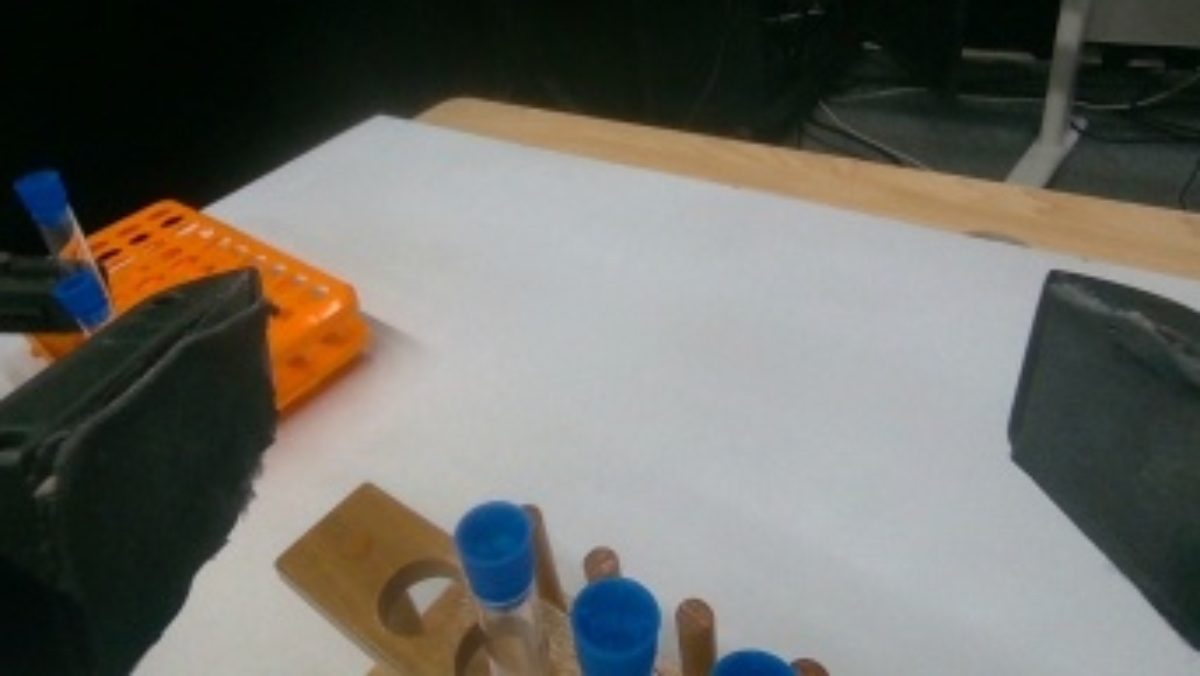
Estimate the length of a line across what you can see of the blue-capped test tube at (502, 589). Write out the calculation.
Physical size: about 1.3 cm
Edge pixels: (472, 593), (531, 586)
Size in the image = sqrt((531 - 472)^2 + (593 - 586)^2) = 59 px
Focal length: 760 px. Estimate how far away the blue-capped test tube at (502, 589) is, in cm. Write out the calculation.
Distance = focal length * physical size / size in the image = 760 * 1.3 / 59 = 16.7 cm
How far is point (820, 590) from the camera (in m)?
0.266
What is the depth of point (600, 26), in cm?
167.2
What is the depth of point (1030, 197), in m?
0.471
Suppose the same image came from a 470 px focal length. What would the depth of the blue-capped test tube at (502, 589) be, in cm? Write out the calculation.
Distance = focal length * physical size / size in the image = 470 * 1.3 / 59 = 10.4 cm
